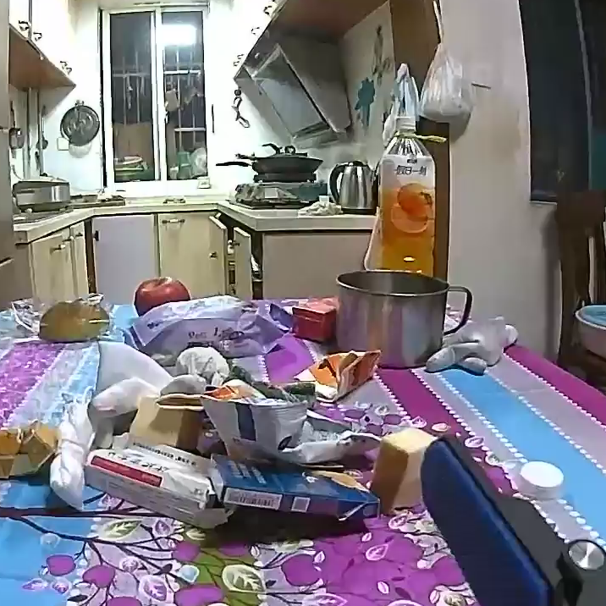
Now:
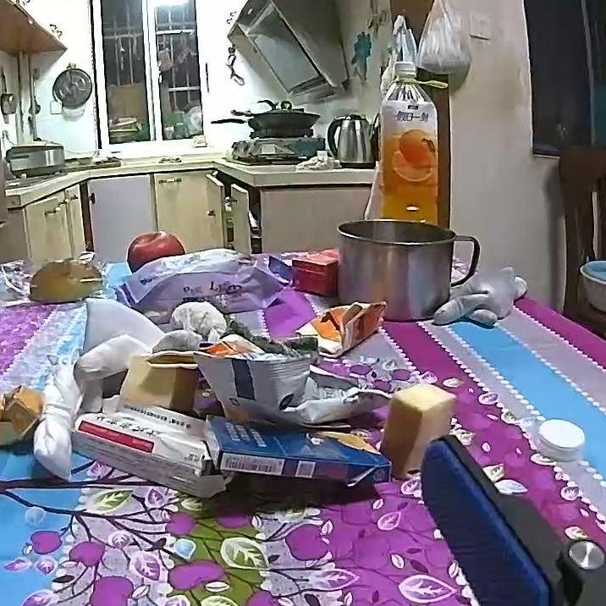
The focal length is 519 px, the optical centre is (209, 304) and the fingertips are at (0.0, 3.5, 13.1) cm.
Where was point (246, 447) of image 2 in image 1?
[247, 483]
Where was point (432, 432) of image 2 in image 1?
[418, 473]
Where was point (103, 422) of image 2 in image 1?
[114, 458]
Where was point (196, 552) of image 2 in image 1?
[200, 576]
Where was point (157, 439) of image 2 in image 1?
[164, 475]
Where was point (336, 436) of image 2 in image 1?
[330, 475]
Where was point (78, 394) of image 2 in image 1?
[91, 431]
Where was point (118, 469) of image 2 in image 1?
[128, 501]
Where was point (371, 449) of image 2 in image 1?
[361, 488]
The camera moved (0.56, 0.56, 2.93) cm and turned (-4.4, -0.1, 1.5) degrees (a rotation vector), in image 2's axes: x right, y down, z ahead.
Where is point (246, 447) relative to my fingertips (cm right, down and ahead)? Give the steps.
Match in image 1: (247, 483)
Lens distortion: small
Corrected for the turn = (247, 483) rotated by (4.4, 0.1, -1.5) degrees = (251, 438)
Disparity in y = 438 − 447 = -9 px, too small to triangulate
Depth by eye ≈ 26.8 cm
Right of the camera ≈ 2.0 cm
Down from the camera ≈ 7.6 cm
Offset = (right, down, depth) − fingertips = (2.0, 7.6, 26.8) − (0.0, 3.5, 13.1) = (2.0, 4.1, 13.7) cm
Would the fingertips close on that exact spot? no
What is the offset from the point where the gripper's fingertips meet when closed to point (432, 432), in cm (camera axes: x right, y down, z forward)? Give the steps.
Match in image 1: (418, 473)
Lens distortion: too large to triangulate
Depth by eye ≈ 28.2 cm
Right of the camera ≈ 13.3 cm
Down from the camera ≈ 7.6 cm
Offset = (right, down, depth) − fingertips = (13.3, 7.6, 28.2) − (0.0, 3.5, 13.1) = (13.3, 4.1, 15.1) cm
Would the fingertips close on that exact spot? no
